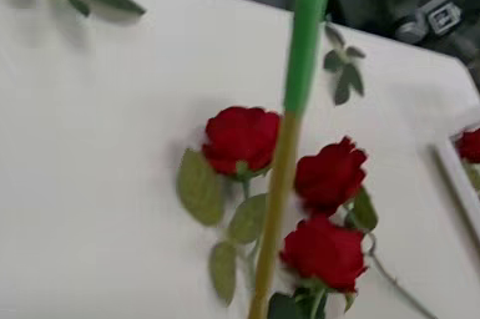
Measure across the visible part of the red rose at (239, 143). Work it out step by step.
True size ~ 5.9 cm
Edge pixels: (234, 173), (245, 109)
Size in pixels = sqrt((245 - 234)**2 + (173 - 109)**2) = 65 px
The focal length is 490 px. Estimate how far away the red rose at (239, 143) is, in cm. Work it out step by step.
Depth = focal length * true size / size in pixels = 490 * 5.9 / 65 = 44.5 cm
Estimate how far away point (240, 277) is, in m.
0.457
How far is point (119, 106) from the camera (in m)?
0.437
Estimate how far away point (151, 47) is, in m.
0.491
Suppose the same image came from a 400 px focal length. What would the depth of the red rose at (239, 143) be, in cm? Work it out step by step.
Depth = focal length * true size / size in pixels = 400 * 5.9 / 65 = 36.3 cm
